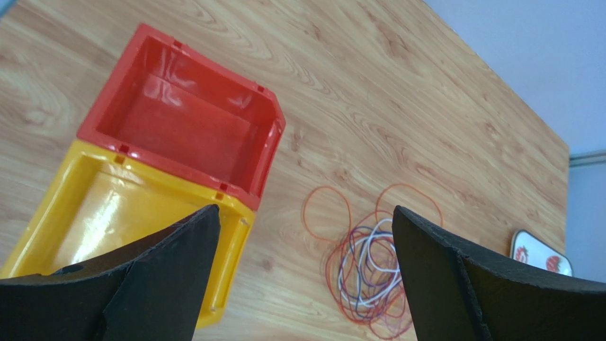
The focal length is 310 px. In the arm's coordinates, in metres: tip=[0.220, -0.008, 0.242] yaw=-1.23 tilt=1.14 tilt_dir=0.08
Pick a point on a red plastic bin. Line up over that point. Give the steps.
Red plastic bin: at (182, 115)
Spot straight below the gripper: (204, 223)
Error right in the picture: about -0.036 m
Error up in the picture: about 0.123 m
Picture right, in the arm's axes = (cos(yaw), sin(yaw)) = (cos(-1.23), sin(-1.23)) = (0.334, -0.942)
Picture up, in the arm's axes = (-sin(yaw), cos(yaw)) = (0.942, 0.334)
Move = error right * picture right + error up * picture up = -0.036 * (0.334, -0.942) + 0.123 * (0.942, 0.334) = (0.104, 0.075) m
Goal = tip + move = (0.220, -0.008) + (0.104, 0.075) = (0.324, 0.067) m
Length of the move = sqrt(0.104^2 + 0.075^2) = 0.128 m
Lined up before the move (within 0.02 m)? 0.128 >= 0.02, so no
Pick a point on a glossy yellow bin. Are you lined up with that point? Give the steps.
Glossy yellow bin: at (114, 200)
Spot straight below the gripper: (204, 223)
Error right in the picture: about -0.091 m
Error up in the picture: about 0.021 m
Picture right, in the arm's axes = (cos(yaw), sin(yaw)) = (cos(-1.23), sin(-1.23)) = (0.334, -0.942)
Picture up, in the arm's axes = (-sin(yaw), cos(yaw)) = (0.942, 0.334)
Move = error right * picture right + error up * picture up = -0.091 * (0.334, -0.942) + 0.021 * (0.942, 0.334) = (-0.011, 0.093) m
Goal = tip + move = (0.220, -0.008) + (-0.011, 0.093) = (0.209, 0.085) m
Length of the move = sqrt((-0.011)^2 + 0.093^2) = 0.094 m
Lined up (within 0.02 m)? 0.094 >= 0.02, so no
